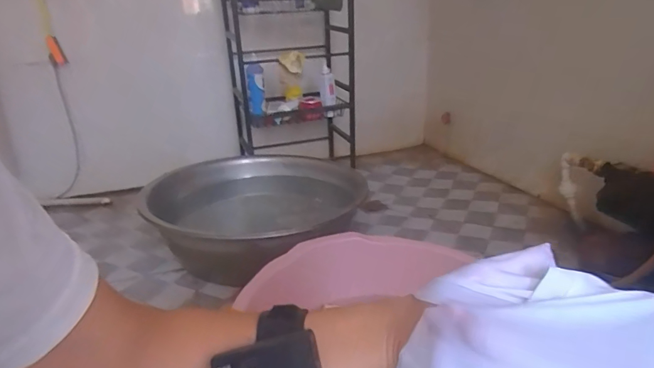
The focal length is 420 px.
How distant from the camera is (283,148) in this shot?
2.081m

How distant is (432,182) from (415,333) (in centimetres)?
177.8

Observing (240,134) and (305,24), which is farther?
(240,134)

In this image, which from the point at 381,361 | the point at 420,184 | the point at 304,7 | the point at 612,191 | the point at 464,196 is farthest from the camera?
the point at 420,184

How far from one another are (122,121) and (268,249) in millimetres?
1135

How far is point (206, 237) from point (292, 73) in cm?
82.7

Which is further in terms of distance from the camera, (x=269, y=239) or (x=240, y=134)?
(x=240, y=134)

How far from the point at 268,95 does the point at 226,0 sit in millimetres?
517

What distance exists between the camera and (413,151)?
95.37 inches

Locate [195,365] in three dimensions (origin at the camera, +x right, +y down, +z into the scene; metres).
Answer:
(-0.093, 0.128, 0.298)

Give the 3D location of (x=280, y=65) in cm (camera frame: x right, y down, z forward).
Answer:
(-18.3, -46.9, 167.1)

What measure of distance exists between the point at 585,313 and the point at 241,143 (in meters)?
1.780

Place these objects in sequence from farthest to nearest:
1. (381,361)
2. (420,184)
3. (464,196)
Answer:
(420,184), (464,196), (381,361)

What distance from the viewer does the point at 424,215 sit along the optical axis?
5.725 ft

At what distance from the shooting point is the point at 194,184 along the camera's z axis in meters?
1.655

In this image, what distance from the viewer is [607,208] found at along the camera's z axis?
1315 mm

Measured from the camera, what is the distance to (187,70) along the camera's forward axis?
186.8 cm

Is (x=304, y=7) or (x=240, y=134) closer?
(x=304, y=7)

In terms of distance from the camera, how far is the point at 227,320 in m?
0.323

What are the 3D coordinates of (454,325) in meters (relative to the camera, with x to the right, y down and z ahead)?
(0.076, 0.085, 0.254)

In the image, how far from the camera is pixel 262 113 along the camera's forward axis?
181.4 centimetres

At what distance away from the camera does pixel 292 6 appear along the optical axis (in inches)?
63.50

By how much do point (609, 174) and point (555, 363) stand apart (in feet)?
4.256
